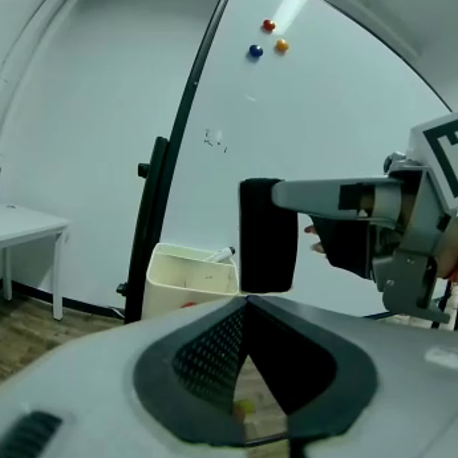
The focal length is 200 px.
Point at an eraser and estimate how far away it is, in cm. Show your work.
Pixel: (267, 234)
Opposite edges: (239, 235), (296, 235)
Size in pixels = 296 - 239 = 57 px
Actual size: about 5.4 cm
Distance from the camera = focal length * actual size / size in pixels = 200 * 5.4 / 57 = 18.9 cm
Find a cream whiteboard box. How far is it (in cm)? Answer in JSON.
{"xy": [187, 279], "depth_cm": 27.7}
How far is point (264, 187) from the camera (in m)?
0.183
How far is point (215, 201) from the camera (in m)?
0.337
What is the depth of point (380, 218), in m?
0.132
